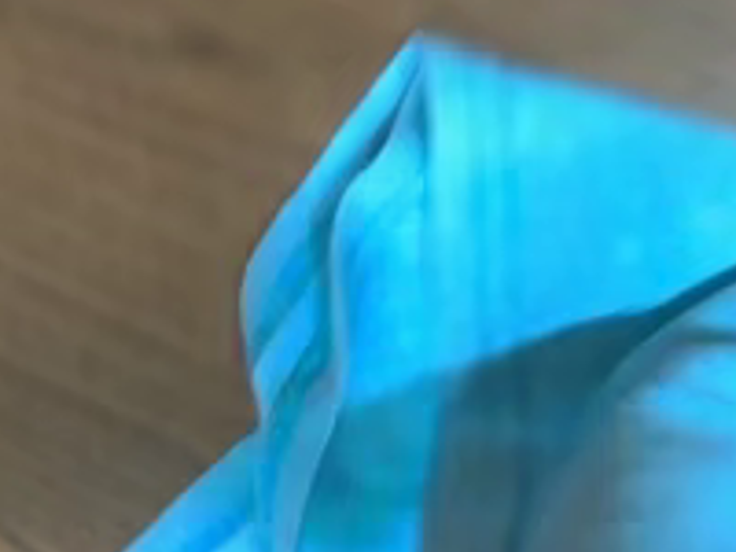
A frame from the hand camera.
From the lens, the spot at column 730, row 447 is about 25.1 cm away.
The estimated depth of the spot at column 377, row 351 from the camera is 26.1 cm.
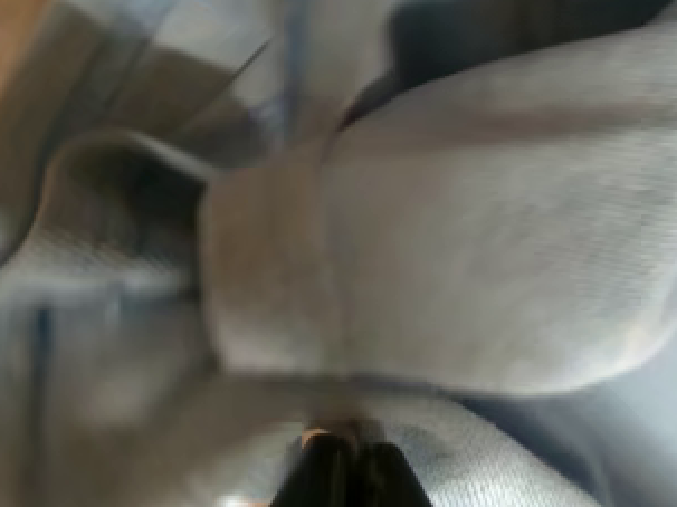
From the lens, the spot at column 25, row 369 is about 13.6 cm away.
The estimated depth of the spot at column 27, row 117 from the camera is 11.4 cm.
